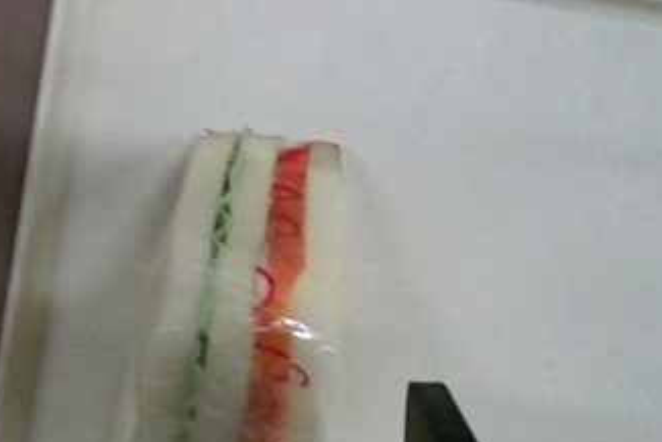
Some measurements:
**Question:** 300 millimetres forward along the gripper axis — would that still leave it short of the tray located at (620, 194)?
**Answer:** no

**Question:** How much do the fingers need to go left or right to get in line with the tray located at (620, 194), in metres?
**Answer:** Approximately 0.146 metres right.

